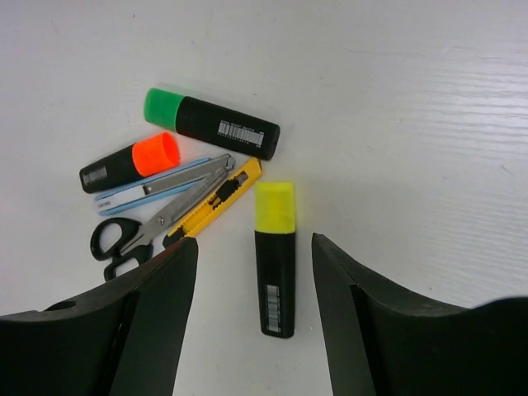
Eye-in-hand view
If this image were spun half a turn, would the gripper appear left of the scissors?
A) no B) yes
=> B
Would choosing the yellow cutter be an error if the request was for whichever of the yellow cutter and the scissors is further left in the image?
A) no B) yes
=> B
